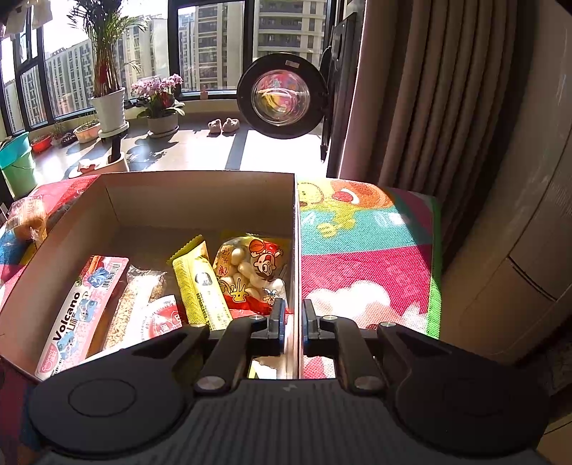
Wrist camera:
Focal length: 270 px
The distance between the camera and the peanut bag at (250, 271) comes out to 18.9 centimeters.
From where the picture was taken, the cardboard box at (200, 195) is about 22.6 centimeters away.
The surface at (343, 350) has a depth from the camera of 7.2 centimeters.
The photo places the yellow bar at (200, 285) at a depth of 16.6 centimeters.
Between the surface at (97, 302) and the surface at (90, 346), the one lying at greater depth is the surface at (97, 302).
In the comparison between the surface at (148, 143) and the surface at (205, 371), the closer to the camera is the surface at (205, 371).
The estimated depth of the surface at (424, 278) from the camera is 22.7 centimeters.
